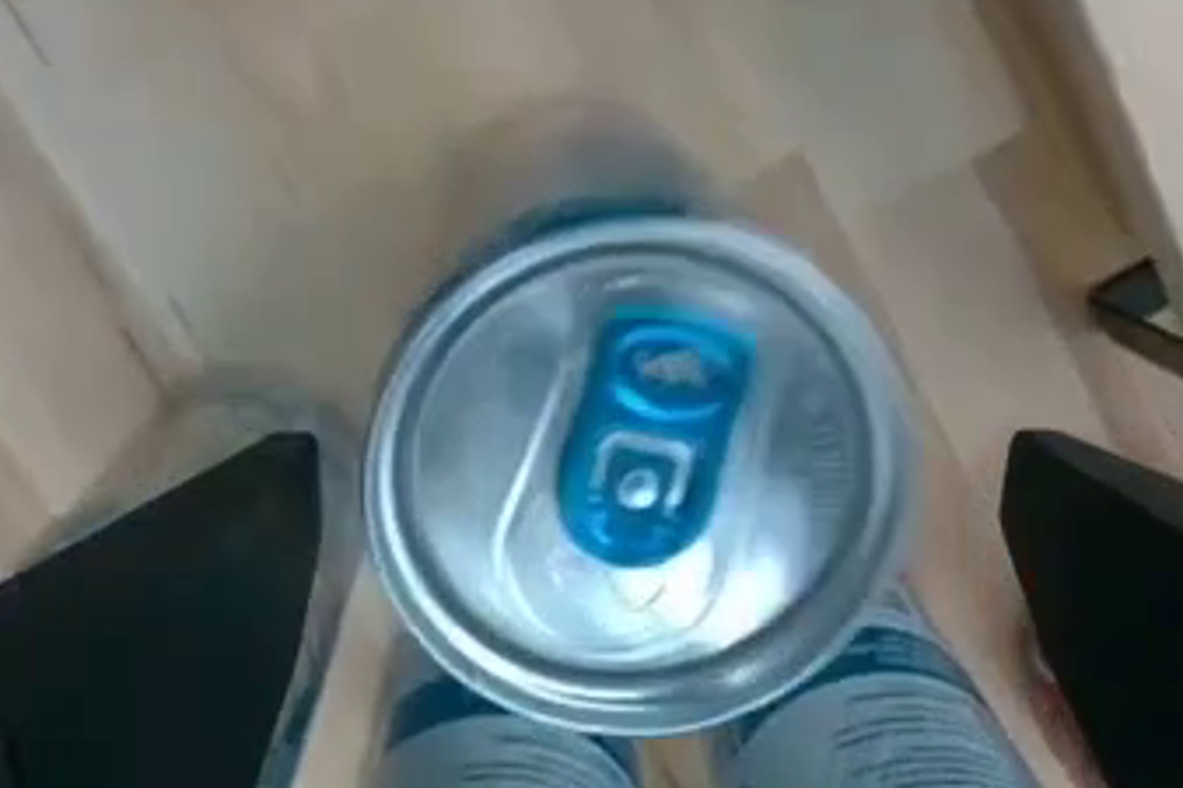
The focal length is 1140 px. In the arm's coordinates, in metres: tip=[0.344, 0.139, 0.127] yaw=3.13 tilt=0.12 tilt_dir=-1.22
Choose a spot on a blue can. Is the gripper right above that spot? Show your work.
Blue can: at (635, 478)
Where the gripper would land: (690, 489)
Error right in the image ≈ -0.005 m
Error up in the image ≈ 0.003 m
Image right, in the arm's axes = (cos(yaw), sin(yaw)) = (cos(3.13), sin(3.13)) = (-1.000, 0.012)
Image up, in the arm's axes = (-sin(yaw), cos(yaw)) = (-0.012, -1.000)
Move = error right × image right + error up × image up = -0.005 × (-1.000, 0.012) + 0.003 × (-0.012, -1.000) = (0.005, -0.003) m
Target = tip + move = (0.344, 0.139) + (0.005, -0.003) = (0.349, 0.136) m
Distance to move = √(0.005² + (-0.003)²) = 0.006 m
Lined up (within 0.02 m)? 0.006 < 0.02, so yes
